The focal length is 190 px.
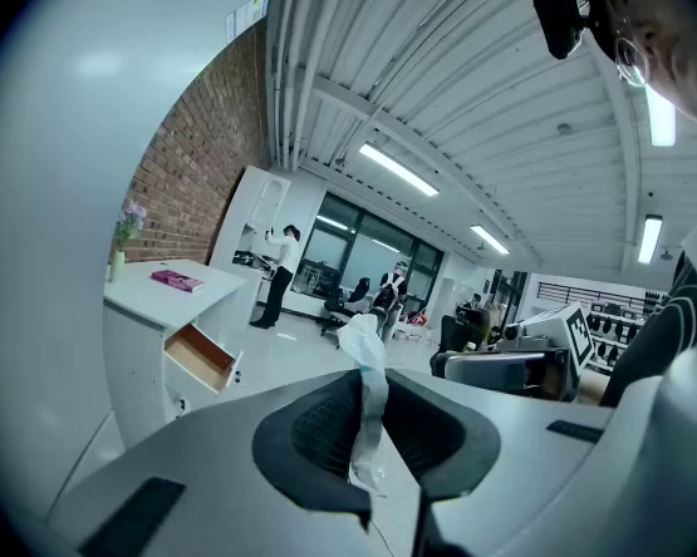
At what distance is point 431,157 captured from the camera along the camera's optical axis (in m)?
2.05

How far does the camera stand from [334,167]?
3.57 meters

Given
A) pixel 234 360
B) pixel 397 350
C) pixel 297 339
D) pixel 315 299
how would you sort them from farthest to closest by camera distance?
pixel 315 299 > pixel 397 350 > pixel 297 339 > pixel 234 360

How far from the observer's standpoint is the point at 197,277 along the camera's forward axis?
1.15 metres

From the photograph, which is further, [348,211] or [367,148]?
[348,211]

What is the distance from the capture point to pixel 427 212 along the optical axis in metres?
4.01

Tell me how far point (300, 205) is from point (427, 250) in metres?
3.30

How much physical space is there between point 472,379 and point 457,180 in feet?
9.68

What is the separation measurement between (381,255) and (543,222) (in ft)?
11.64

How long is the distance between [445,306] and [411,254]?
166.8 cm

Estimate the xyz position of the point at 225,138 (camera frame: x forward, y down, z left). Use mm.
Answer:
(1333, -1237, 1130)

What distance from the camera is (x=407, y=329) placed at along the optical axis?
4349 mm

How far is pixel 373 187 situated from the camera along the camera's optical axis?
389.0cm

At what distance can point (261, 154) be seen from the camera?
8.253ft

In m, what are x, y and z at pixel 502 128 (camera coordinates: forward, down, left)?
(1.275, -1.592, -1.562)

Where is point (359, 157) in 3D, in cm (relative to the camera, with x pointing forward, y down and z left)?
(295.3, -210.1, -15.9)

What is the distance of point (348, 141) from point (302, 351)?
307.5 centimetres

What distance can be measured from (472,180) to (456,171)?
381 mm

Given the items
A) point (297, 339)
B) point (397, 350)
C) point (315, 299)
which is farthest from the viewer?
point (315, 299)

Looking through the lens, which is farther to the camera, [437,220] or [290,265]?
[437,220]

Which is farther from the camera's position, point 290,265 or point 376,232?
point 376,232

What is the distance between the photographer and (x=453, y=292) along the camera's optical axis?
447.5cm

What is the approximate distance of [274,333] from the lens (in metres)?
2.70
